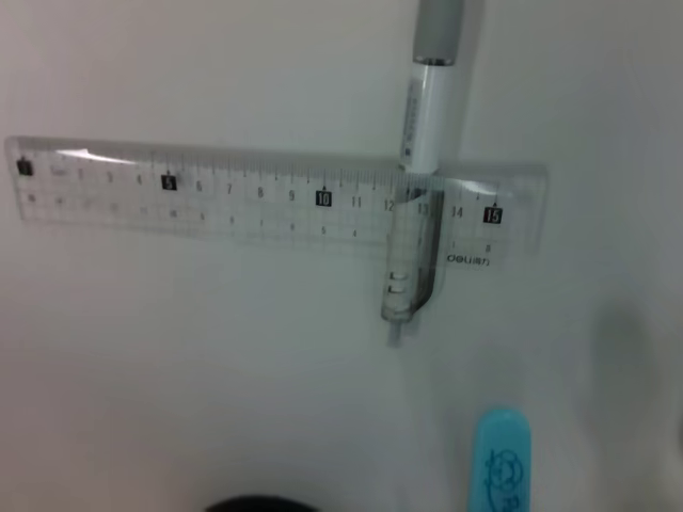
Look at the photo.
Operator: Tell me the distance from the viewpoint to the spot at pixel <416, 201>. (in inches)
Robot: roughly 7.5 inches
Operator: Out of the spot at pixel <98, 200> and the spot at pixel <153, 405>, which is closer in?
Robot: the spot at pixel <98, 200>
Operator: Work out how far the spot at pixel <388, 438> is from the camera's viewpoint. (in inches)
Robot: roughly 9.6 inches
